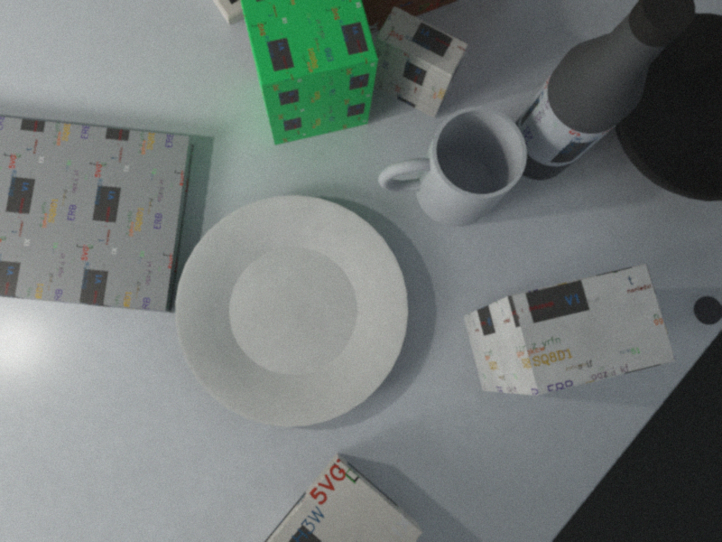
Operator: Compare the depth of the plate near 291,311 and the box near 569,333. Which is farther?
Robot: plate
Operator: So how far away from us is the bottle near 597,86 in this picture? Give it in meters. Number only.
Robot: 0.434
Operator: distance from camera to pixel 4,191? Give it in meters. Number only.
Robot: 0.547
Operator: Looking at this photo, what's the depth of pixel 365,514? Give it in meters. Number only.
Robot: 0.503
